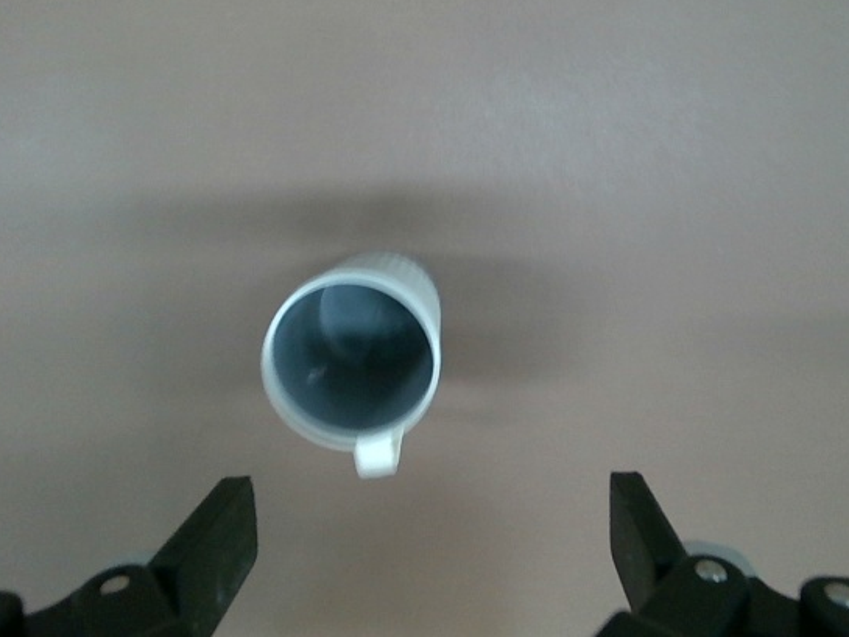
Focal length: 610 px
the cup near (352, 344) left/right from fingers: Left: 62 mm
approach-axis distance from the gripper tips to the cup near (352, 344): 210 mm
